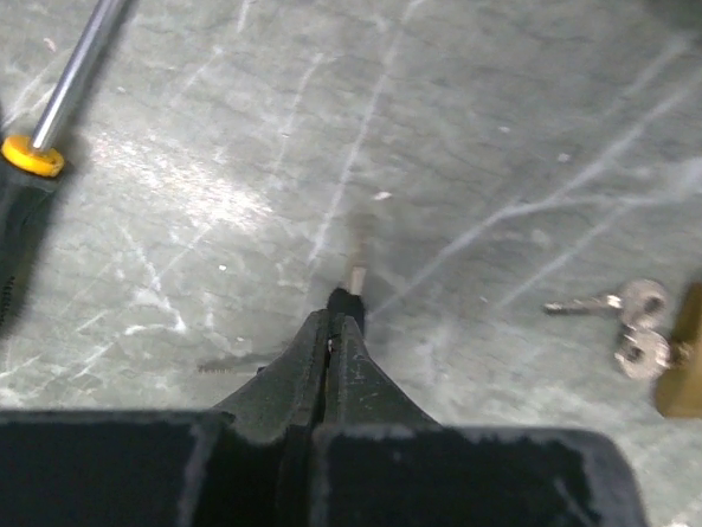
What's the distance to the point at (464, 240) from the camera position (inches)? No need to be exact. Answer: 7 inches
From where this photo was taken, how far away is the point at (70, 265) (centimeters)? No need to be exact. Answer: 19 centimeters
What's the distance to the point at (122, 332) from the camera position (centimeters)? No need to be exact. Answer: 20 centimeters
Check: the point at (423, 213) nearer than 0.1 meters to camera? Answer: no
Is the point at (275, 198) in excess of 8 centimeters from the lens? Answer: yes
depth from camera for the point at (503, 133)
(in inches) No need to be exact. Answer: 7 inches
